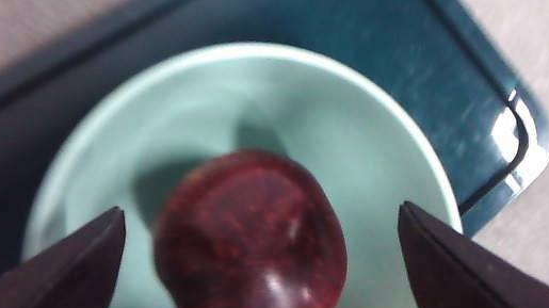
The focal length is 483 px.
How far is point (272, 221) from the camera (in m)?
0.137
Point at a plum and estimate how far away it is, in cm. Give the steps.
Pixel: (253, 249)
Endpoints: (171, 297), (331, 210)
Size in pixels = sqrt((331 - 171)^2 + (297 - 210)^2) = 182 px
Real size: about 5.4 cm
Depth = focal length * real size / size in pixels = 483 * 5.4 / 182 = 14.3 cm
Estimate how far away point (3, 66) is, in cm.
18.8
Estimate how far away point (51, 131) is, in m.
0.185
